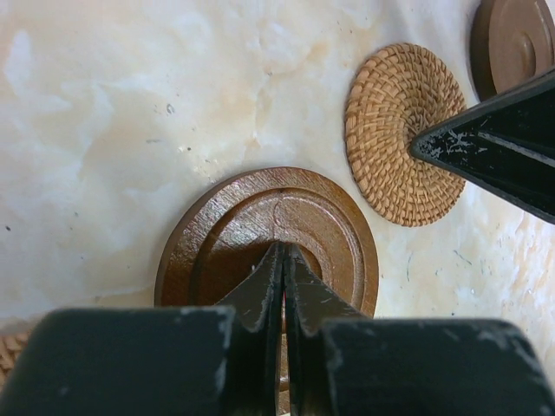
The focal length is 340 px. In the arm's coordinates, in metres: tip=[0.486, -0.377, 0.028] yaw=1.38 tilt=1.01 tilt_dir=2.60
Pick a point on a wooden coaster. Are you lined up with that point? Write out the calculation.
Wooden coaster: pixel (222, 237)
Where the gripper would land if lowered straight down: (275, 250)
Offset right in the image ≈ -0.028 m
Offset up in the image ≈ 0.007 m
Image right, in the arm's axes = (cos(yaw), sin(yaw)) = (cos(1.38), sin(1.38)) = (0.190, 0.982)
Image up, in the arm's axes = (-sin(yaw), cos(yaw)) = (-0.982, 0.190)
Move = offset right × image right + offset up × image up = -0.028 × (0.190, 0.982) + 0.007 × (-0.982, 0.190) = (-0.012, -0.026) m
Goal = tip + move = (0.486, -0.377) + (-0.012, -0.026) = (0.474, -0.403) m
Length of the move = √((-0.012)² + (-0.026)²) = 0.029 m
Lined up (within 0.02 m)? 0.029 ≥ 0.02, so no
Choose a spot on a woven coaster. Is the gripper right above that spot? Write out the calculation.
Woven coaster: pixel (405, 91)
Where the gripper would land if lowered straight down: (275, 250)
Offset right in the image ≈ 0.080 m
Offset up in the image ≈ 0.088 m
Image right, in the arm's axes = (cos(yaw), sin(yaw)) = (cos(1.38), sin(1.38)) = (0.190, 0.982)
Image up, in the arm's axes = (-sin(yaw), cos(yaw)) = (-0.982, 0.190)
Move = offset right × image right + offset up × image up = 0.080 × (0.190, 0.982) + 0.088 × (-0.982, 0.190) = (-0.071, 0.095) m
Goal = tip + move = (0.486, -0.377) + (-0.071, 0.095) = (0.415, -0.282) m
Length of the move = √((-0.071)² + 0.095²) = 0.119 m
Lined up (within 0.02 m)? 0.119 ≥ 0.02, so no
